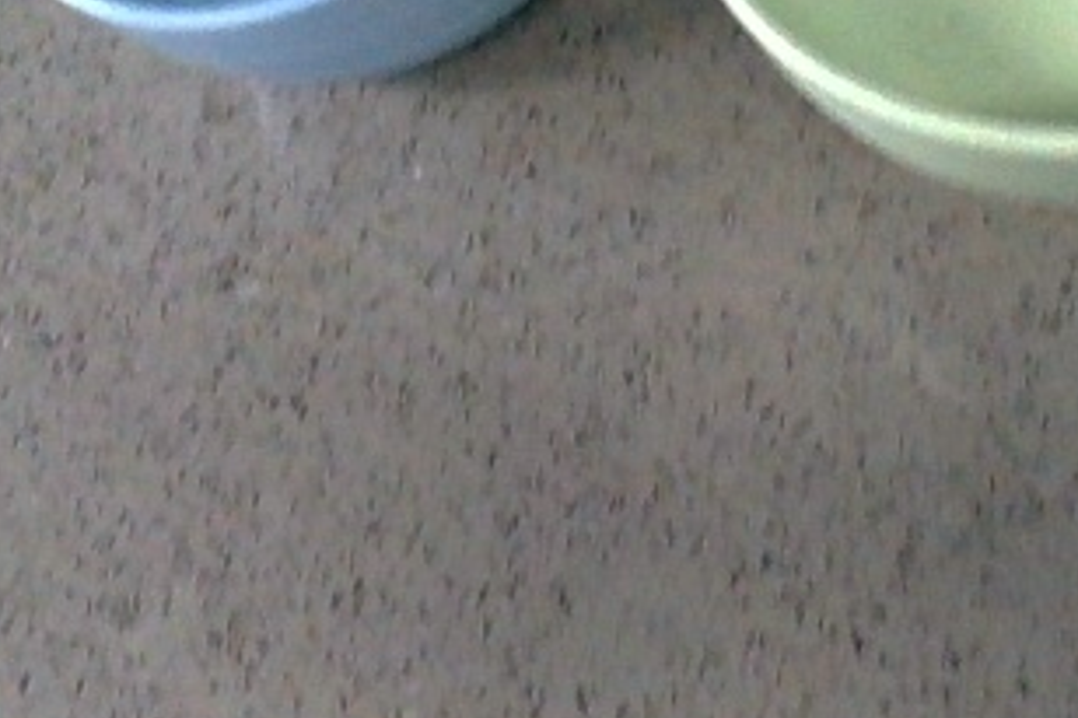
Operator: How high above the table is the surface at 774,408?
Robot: roughly 0.000 metres
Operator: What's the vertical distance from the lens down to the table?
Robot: roughly 0.229 metres
